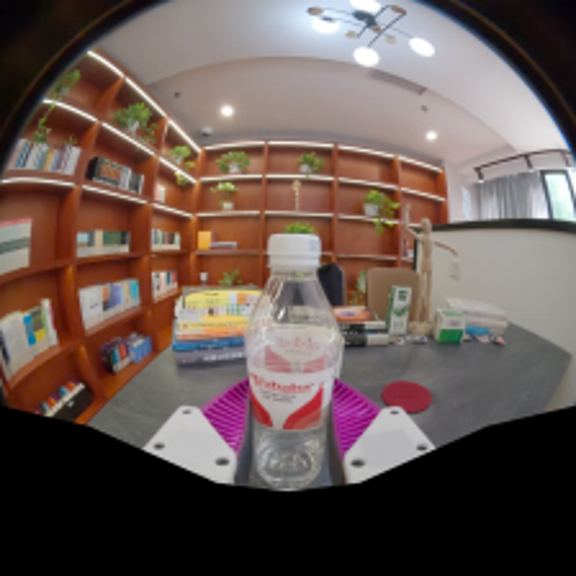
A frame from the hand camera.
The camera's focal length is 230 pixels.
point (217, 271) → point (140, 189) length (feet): 4.6
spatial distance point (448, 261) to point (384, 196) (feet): 4.7
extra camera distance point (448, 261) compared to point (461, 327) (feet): 1.9
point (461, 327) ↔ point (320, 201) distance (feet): 7.4
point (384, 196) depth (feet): 7.2
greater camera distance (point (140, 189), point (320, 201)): point (320, 201)
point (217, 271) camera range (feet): 8.6
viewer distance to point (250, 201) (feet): 8.1
